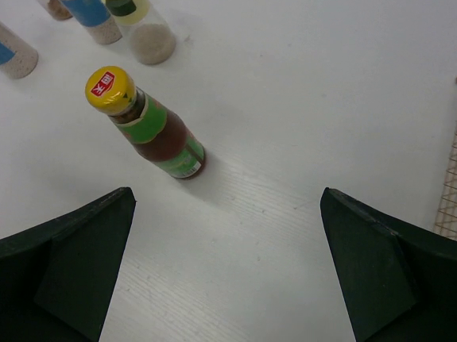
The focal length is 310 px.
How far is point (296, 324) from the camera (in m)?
0.309
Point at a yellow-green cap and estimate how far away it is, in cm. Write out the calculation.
Location: (110, 90)
Edge pixels: (93, 73), (127, 107)
Span in pixels = sqrt((127 - 93)^2 + (107 - 73)^2) = 48 px
True span: about 3.2 cm
Depth = focal length * true span / span in pixels = 310 * 3.2 / 48 = 20.7 cm
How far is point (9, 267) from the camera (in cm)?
6.7
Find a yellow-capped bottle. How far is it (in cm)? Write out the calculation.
Location: (160, 136)
Edge pixels: (129, 140), (163, 106)
Span in pixels = sqrt((163 - 129)^2 + (140 - 106)^2) = 48 px
True span: about 4.0 cm
Depth = focal length * true span / span in pixels = 310 * 4.0 / 48 = 25.8 cm
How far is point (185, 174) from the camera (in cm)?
35.1
